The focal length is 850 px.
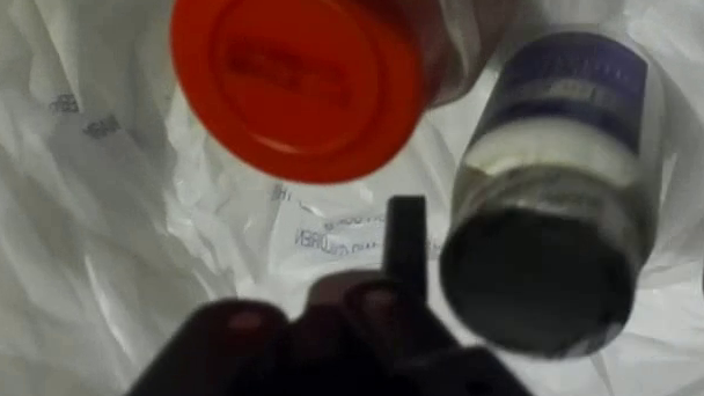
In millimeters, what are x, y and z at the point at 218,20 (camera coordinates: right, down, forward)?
(-21, -28, 135)

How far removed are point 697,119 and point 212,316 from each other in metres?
0.160

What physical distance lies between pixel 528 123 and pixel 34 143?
149 mm

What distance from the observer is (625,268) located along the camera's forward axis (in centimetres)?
16.6

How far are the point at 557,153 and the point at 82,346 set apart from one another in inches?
6.37

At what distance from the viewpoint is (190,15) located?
0.137 meters

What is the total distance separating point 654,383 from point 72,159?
19.9 centimetres

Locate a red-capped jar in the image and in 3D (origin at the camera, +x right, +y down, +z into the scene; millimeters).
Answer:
(302, 55), at (-8, -23, 133)

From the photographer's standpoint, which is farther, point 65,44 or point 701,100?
point 65,44

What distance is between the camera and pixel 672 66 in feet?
0.724

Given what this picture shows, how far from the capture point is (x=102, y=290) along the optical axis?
27.1 centimetres

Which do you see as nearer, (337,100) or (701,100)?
(337,100)

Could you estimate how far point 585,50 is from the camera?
0.212m

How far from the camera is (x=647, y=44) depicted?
0.219 metres

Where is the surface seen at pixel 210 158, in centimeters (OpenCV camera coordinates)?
(-4.6, -1.4, 28.3)

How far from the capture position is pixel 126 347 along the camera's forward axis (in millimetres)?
273

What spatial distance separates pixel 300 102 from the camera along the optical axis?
0.451 ft

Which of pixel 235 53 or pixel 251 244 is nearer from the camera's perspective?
pixel 235 53
